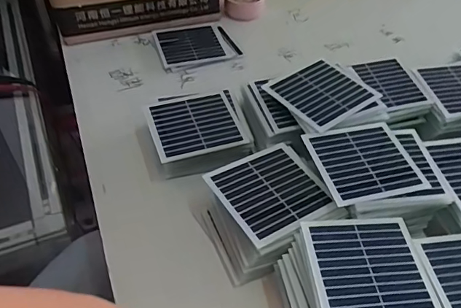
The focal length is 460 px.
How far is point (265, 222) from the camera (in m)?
0.392
